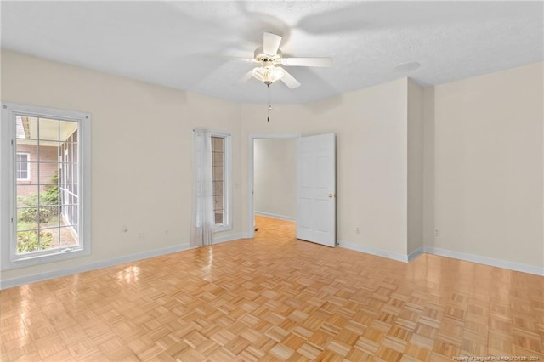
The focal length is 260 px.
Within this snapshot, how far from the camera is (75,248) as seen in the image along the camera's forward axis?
3.53 meters

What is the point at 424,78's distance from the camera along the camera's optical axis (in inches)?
153

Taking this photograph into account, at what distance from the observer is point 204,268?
366 centimetres

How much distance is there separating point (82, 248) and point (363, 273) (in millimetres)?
3766

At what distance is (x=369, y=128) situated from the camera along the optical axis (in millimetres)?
4340

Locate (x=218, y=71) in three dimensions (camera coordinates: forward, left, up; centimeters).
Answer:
(360, 74, 149)

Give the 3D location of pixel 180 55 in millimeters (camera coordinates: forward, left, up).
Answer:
(3123, 1080, 1482)

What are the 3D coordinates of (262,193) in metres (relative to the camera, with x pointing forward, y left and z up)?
(8.27, 0.31, -0.39)

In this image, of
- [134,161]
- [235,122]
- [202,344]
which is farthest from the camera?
[235,122]

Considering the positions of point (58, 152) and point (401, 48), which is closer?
point (401, 48)

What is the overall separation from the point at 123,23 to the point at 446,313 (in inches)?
159

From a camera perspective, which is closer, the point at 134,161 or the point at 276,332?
the point at 276,332

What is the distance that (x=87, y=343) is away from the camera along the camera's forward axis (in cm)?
208

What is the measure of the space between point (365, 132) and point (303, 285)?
2.69 metres

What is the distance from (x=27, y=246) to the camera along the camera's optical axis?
3.32 meters

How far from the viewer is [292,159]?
738 centimetres

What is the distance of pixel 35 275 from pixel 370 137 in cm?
499

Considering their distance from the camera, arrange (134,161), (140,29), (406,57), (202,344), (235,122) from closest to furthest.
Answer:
(202,344), (140,29), (406,57), (134,161), (235,122)

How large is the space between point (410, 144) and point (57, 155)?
497cm

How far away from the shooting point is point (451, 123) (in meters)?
4.06

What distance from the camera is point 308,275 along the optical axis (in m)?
3.42

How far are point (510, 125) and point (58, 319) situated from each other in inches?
224

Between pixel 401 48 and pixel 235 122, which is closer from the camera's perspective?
pixel 401 48
